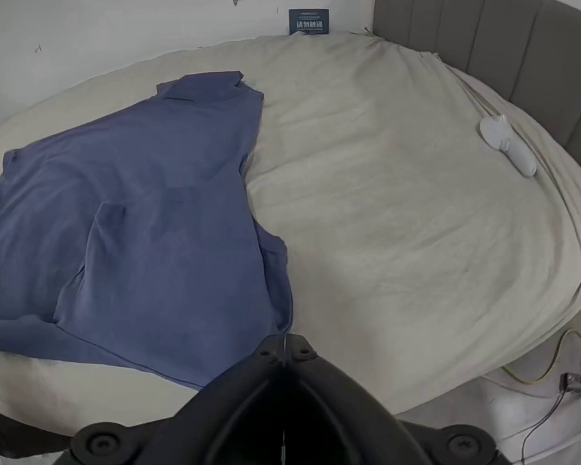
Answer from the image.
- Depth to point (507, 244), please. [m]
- 0.230 meters.
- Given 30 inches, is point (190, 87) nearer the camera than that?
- Yes.
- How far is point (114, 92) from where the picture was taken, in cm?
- 54.4 centimeters.
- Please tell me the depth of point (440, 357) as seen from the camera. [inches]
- 7.1 inches.
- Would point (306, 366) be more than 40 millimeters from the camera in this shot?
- Yes.
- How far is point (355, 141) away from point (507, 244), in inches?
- 9.2 inches.
